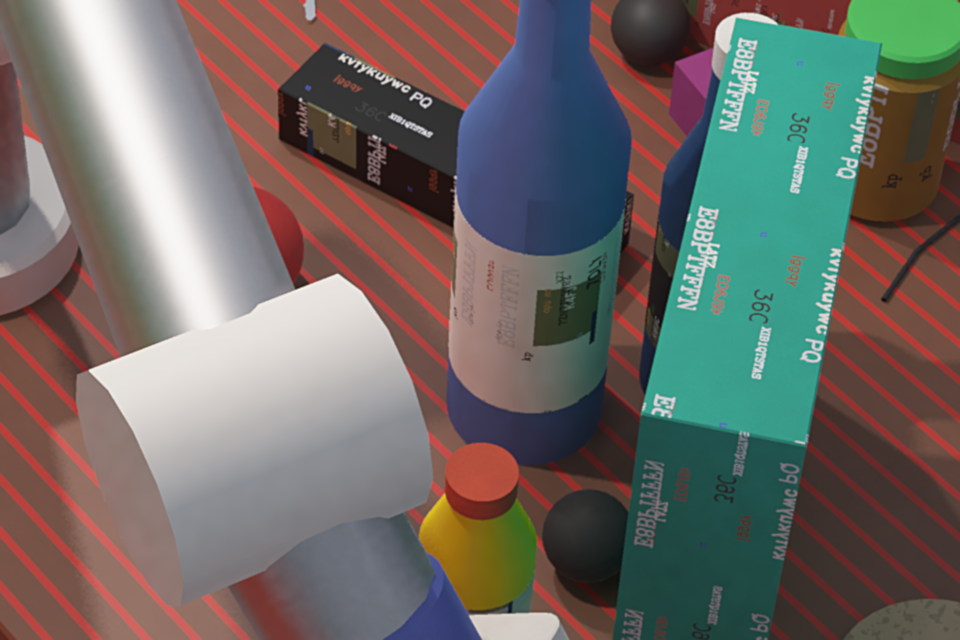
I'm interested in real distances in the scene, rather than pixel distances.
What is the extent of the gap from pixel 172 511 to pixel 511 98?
40.0 cm

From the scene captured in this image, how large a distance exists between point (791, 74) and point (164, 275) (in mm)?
347

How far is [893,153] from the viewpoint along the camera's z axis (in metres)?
1.449

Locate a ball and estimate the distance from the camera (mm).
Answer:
(586, 535), 1311 mm

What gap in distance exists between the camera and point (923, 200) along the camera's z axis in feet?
4.876

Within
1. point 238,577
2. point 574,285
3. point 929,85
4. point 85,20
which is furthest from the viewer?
point 929,85

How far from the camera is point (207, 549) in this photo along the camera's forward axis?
2.903 feet

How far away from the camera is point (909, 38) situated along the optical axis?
141.2 centimetres

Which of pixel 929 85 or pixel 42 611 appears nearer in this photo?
pixel 42 611

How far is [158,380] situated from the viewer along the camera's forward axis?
34.96 inches

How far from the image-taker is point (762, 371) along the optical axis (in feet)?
3.514

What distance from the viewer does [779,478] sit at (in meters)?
1.067

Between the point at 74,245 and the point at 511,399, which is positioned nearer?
the point at 511,399

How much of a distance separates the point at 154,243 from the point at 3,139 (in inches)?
18.38

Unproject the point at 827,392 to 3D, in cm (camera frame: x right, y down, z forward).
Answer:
(17.0, 3.5, 142.0)

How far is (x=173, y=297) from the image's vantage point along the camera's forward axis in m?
0.920

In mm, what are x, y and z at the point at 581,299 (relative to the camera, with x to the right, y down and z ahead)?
(45, -9, 1300)

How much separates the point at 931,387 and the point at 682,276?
1.177 ft
